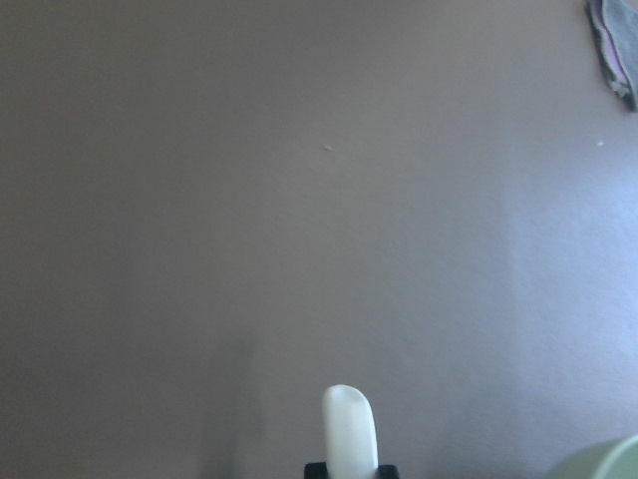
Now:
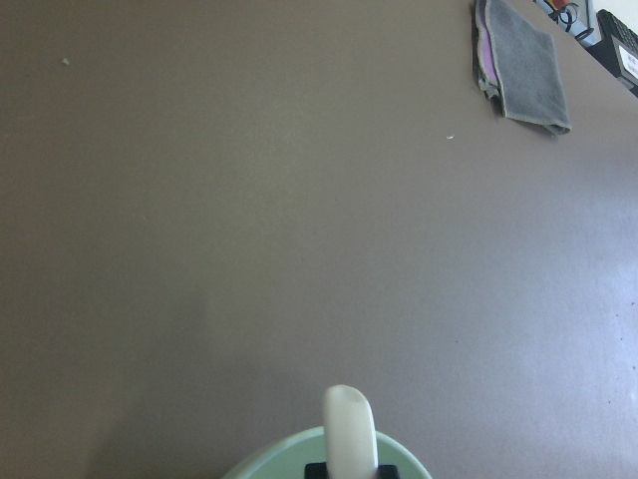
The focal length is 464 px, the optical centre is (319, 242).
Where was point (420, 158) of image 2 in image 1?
[583, 170]
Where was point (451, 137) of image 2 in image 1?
[601, 143]
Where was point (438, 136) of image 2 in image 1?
[591, 145]
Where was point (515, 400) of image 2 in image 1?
out of view
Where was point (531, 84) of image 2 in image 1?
out of view
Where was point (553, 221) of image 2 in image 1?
out of view
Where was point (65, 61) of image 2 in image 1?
[329, 145]
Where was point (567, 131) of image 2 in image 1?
out of view
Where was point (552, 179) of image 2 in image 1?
out of view
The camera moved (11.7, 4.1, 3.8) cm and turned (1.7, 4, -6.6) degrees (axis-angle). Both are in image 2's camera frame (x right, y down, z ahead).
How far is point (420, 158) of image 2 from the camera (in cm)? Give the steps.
In image 1: (583, 170)
Lens distortion: small
Without the rotation = (583, 170) rotated by (-1.7, -4, 6.6) degrees = (546, 214)
Shift in x = 546 - 420 = 126 px
Pixels from centre = 546 - 319 = 227 px
Depth = (focal length * move right - pixels from centre * move ahead) / shift = (464 * 11.7 - 227 * 3.8) / 126 = (5428.8 - 862.6) / 126 = 4566.2 / 126 = 36.2 cm
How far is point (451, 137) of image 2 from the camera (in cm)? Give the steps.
In image 1: (601, 143)
Lens distortion: small
Without the rotation = (601, 143) rotated by (-1.7, -4, 6.6) degrees = (565, 191)
Shift in x = 565 - 451 = 114 px
Pixels from centre = 565 - 319 = 246 px
Depth = (focal length * move right - pixels from centre * move ahead) / shift = (464 * 11.7 - 246 * 3.8) / 114 = (5428.8 - 934.8) / 114 = 4494 / 114 = 39.4 cm
